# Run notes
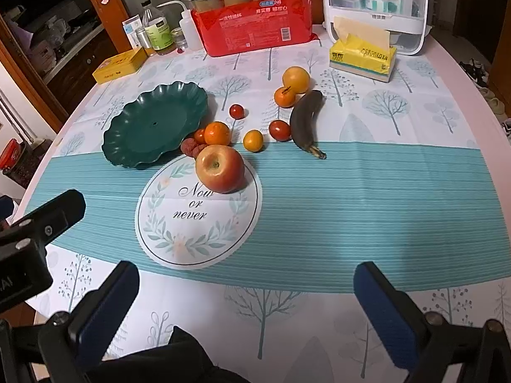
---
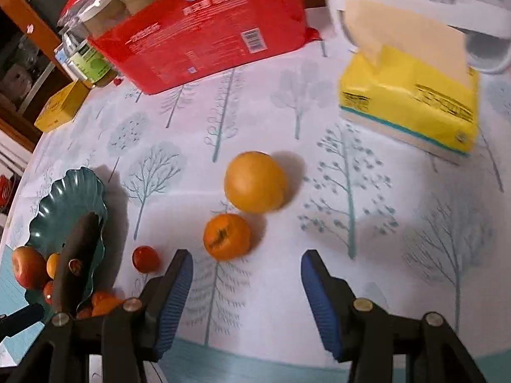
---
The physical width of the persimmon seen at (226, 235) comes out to 4 centimetres.
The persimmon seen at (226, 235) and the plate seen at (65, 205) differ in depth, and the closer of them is the persimmon.
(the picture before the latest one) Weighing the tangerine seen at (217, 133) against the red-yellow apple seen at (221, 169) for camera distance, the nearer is the red-yellow apple.
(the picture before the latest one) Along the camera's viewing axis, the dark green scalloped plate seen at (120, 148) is 48 centimetres out.
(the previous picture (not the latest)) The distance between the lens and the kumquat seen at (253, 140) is 39 centimetres.
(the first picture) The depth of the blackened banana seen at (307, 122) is 38 centimetres.
